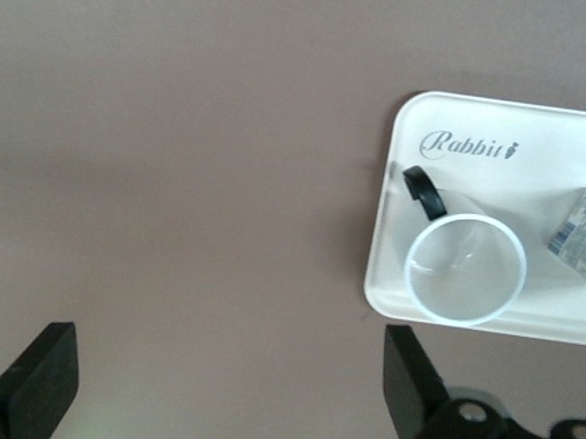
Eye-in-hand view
Seen through the back of a slide of this image, which side holds the cup located at (465,268), right or left?
(1) right
(2) left

2

If the cup located at (465,268) gets towed away from the middle of the image, which side goes first, left or right?
(1) left
(2) right

2

